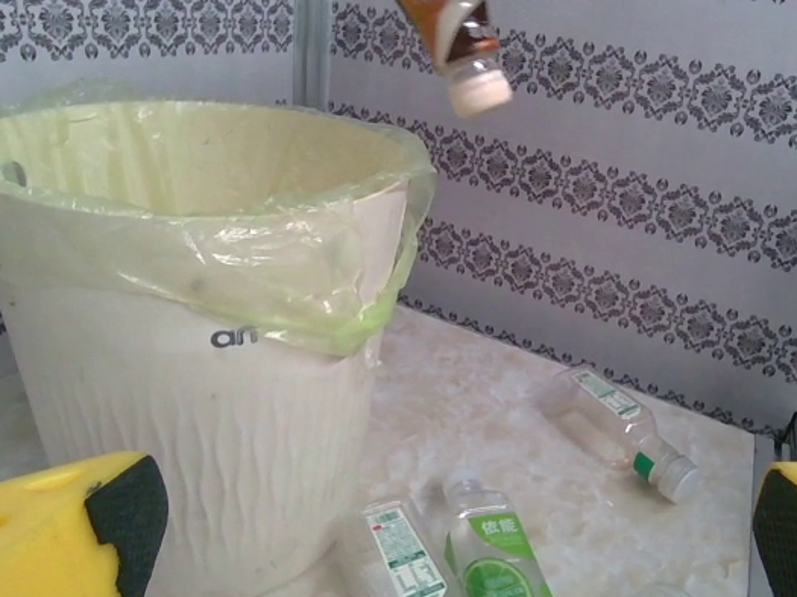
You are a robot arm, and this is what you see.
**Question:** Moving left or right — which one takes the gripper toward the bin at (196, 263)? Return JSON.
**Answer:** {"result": "left"}

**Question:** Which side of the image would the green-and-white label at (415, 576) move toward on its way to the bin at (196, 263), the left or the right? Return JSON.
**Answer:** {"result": "left"}

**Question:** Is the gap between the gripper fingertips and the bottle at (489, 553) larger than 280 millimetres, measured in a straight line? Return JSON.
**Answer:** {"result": true}

